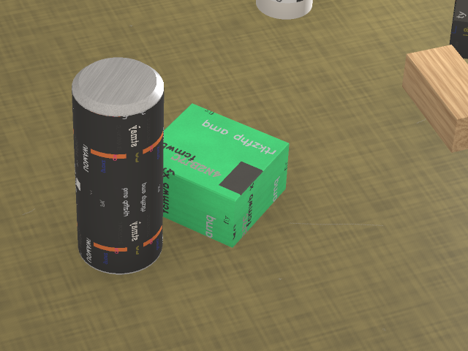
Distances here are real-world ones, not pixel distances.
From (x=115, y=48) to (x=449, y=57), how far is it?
24.4cm

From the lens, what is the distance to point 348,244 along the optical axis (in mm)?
985

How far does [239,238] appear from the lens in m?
0.982

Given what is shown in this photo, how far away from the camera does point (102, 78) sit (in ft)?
2.910

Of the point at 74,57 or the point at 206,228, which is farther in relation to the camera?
the point at 74,57

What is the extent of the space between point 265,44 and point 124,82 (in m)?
0.277

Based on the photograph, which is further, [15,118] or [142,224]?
[15,118]

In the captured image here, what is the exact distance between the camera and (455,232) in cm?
99.7

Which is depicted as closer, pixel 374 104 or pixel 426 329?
pixel 426 329

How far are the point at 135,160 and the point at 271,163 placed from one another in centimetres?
12.0

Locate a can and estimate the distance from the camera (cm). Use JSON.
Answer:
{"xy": [118, 164], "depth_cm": 89.2}

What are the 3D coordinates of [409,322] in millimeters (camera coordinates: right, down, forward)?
(106, 89, 935)

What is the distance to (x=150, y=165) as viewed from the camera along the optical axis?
904mm

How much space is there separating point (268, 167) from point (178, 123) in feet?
0.229

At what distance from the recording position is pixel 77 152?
0.904 metres

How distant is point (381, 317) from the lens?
937mm

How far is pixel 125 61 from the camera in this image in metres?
0.900

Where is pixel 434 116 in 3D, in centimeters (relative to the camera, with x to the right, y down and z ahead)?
(13.9, -4.1, 107.0)
